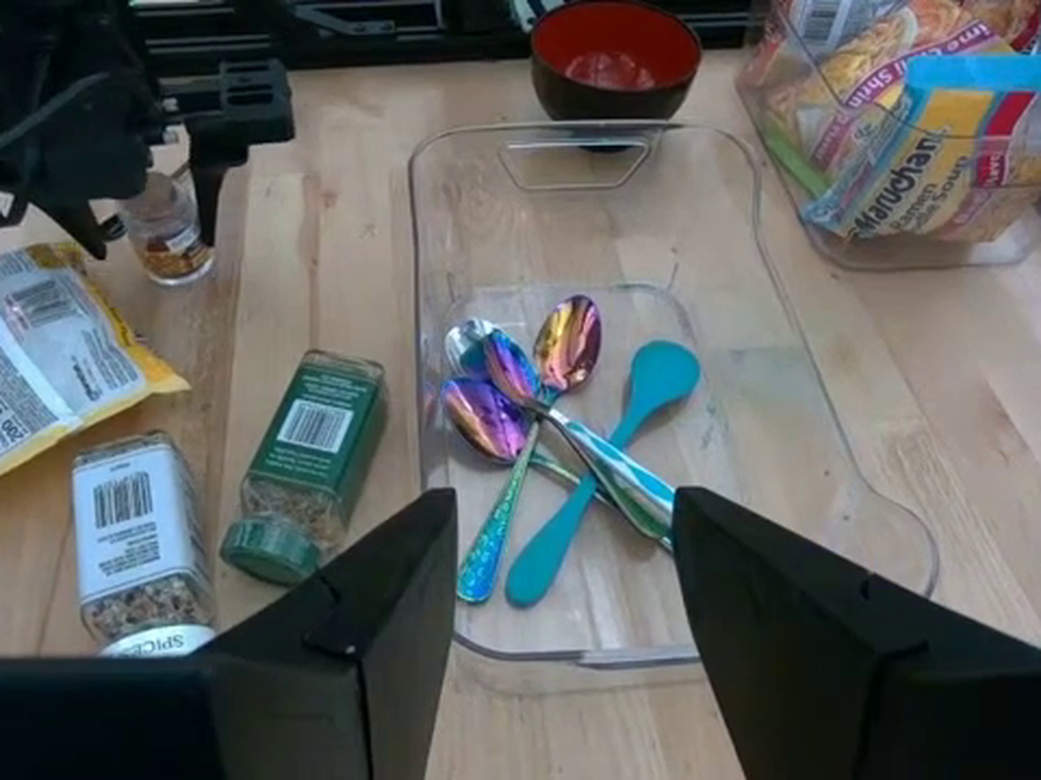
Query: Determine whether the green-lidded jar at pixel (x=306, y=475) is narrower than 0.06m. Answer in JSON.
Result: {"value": true}
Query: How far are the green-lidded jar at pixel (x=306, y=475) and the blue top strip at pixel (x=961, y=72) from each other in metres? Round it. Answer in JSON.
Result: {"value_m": 0.36}
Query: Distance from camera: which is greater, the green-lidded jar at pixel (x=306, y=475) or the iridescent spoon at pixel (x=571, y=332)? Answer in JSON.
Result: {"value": "iridescent spoon"}
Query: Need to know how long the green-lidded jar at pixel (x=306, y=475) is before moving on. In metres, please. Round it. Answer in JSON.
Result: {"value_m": 0.11}
